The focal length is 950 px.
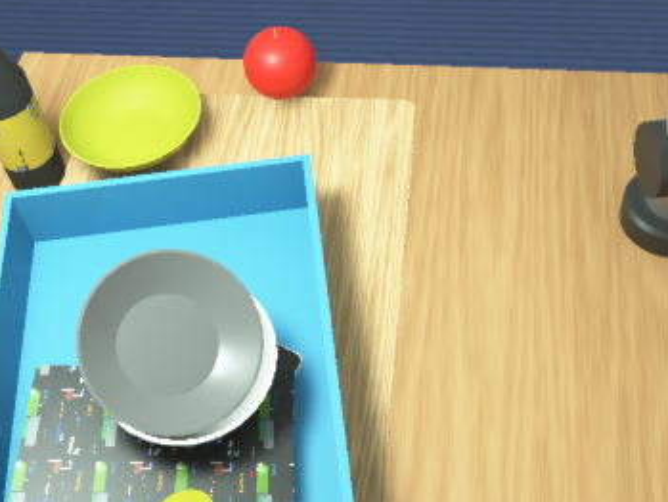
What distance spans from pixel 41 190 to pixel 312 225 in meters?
0.272

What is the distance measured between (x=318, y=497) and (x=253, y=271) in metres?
0.238

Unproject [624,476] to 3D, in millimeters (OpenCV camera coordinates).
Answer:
(235, 182, 787)

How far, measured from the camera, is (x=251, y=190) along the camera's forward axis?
93.8cm

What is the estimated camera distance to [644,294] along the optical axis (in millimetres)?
887

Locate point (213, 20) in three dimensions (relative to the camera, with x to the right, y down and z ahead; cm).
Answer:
(-33.7, -64.4, 261.3)

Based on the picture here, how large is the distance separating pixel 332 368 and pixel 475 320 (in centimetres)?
17.3

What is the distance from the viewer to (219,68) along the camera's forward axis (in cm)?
111.1

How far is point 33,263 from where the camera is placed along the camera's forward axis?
37.41 inches

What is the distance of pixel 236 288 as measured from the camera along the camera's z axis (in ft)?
2.649

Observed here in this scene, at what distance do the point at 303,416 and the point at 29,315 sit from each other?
29.2cm

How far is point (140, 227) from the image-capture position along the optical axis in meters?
0.965

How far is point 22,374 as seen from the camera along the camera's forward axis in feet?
2.869

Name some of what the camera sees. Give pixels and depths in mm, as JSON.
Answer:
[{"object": "bottle", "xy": [4, 102], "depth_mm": 901}, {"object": "plate", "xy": [169, 342], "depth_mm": 796}, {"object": "bowl", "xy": [131, 117], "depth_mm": 1063}]

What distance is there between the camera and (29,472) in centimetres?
76.4
